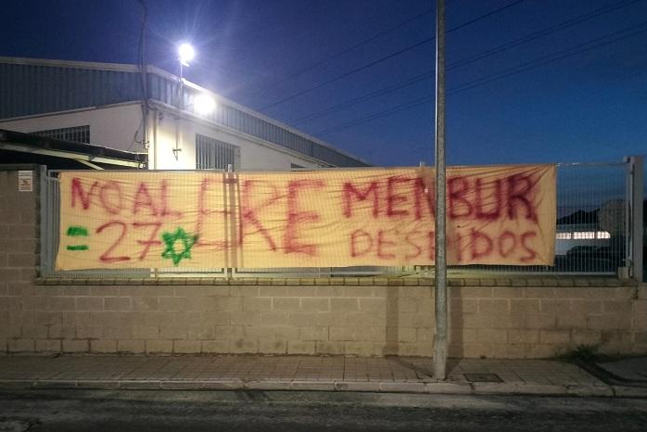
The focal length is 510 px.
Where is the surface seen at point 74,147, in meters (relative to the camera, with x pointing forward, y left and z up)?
(9.94, 4.81, 1.32)

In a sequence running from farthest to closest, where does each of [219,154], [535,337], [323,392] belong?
[219,154], [535,337], [323,392]

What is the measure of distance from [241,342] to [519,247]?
4.40m

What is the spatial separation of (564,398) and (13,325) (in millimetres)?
7922

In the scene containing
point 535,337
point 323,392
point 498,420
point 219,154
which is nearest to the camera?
point 498,420

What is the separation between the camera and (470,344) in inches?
293

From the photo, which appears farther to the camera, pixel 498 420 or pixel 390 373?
pixel 390 373

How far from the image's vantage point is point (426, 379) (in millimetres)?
6430

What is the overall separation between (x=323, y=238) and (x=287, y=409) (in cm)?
288

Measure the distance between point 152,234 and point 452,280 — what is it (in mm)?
4672

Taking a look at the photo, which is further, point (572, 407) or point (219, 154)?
point (219, 154)

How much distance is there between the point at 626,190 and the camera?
7516mm

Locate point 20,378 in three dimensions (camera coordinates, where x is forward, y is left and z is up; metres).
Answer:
(6.65, 3.90, -2.10)

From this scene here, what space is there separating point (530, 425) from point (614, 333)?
3094 mm

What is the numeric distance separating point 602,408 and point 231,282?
5.09 m

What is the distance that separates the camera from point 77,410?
5.67 metres

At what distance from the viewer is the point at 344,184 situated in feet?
25.8

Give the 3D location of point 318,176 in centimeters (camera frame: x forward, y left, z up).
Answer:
(790, 8, 61)

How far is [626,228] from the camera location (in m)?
7.48

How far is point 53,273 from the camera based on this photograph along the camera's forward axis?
8188mm

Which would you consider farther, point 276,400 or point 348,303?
point 348,303

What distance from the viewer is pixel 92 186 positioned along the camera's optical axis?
8.15 m

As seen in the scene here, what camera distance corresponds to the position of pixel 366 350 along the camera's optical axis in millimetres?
7524
